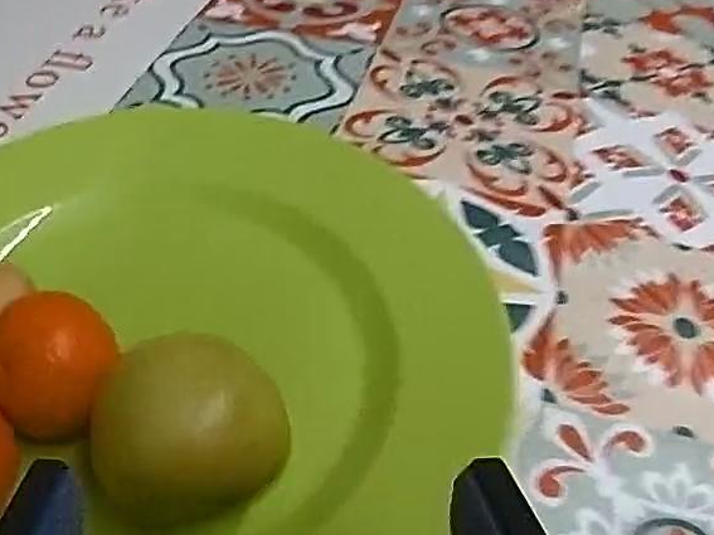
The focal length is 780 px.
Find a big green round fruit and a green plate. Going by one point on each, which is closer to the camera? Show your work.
Big green round fruit: at (189, 429), depth: about 17.9 cm
Green plate: at (272, 236), depth: about 26.9 cm
Comparison: 17.9 < 26.9
Closer: big green round fruit
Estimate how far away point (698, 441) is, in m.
0.216
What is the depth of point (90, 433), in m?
0.191
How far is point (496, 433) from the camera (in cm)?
19.7
